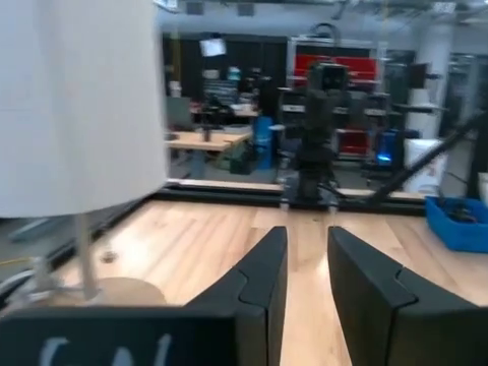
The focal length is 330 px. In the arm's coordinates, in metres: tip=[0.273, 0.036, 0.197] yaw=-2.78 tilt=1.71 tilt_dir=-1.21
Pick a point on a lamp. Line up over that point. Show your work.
Lamp: at (53, 102)
Spot straight below the gripper: below the picture
Gap right in the picture ≈ -0.158 m
Gap up in the picture ≈ 0.112 m
Picture right, in the arm's axes = (cos(yaw), sin(yaw)) = (cos(-2.78), sin(-2.78)) = (-0.935, -0.354)
Picture up, in the arm's axes = (-sin(yaw), cos(yaw)) = (0.354, -0.935)
Move = gap right · picture right + gap up · picture up = -0.158 · (-0.935, -0.354) + 0.112 · (0.354, -0.935) = (0.187, -0.049) m
Target = tip + move = (0.273, 0.036) + (0.187, -0.049) = (0.460, -0.013) m
Length of the move = √(0.187² + (-0.049)²) = 0.193 m
Lined up already (within 0.02 m)? 0.193 ≥ 0.02, so no
